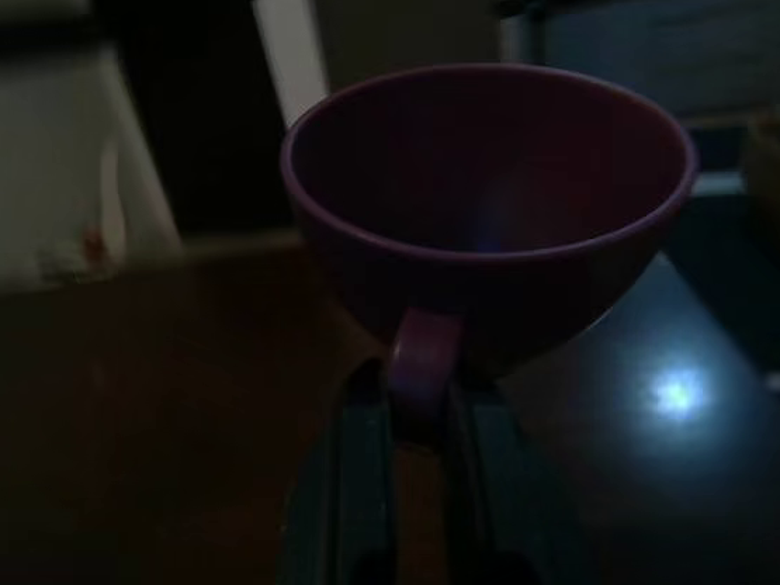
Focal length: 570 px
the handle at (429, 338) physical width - 10 mm
